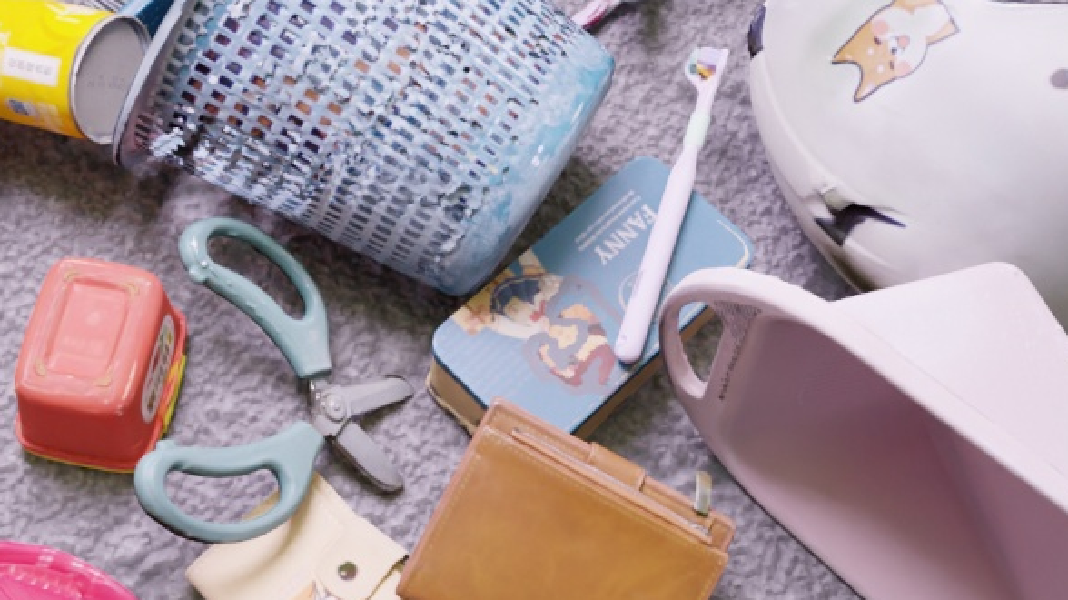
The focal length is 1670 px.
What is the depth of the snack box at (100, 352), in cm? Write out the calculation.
Opposite edges: (97, 258), (97, 470)
True span ≈ 10.6 cm
Span in pixels = 470 - 258 = 212 px
Distance from the camera = focal length · true span / span in pixels = 1670 · 10.6 / 212 = 83.5 cm
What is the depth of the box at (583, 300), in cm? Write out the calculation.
Opposite edges: (461, 425), (706, 201)
True span ≈ 17.3 cm
Span in pixels = √((706 - 461)² + (425 - 201)²) = 332 px
Distance from the camera = focal length · true span / span in pixels = 1670 · 17.3 / 332 = 87.0 cm
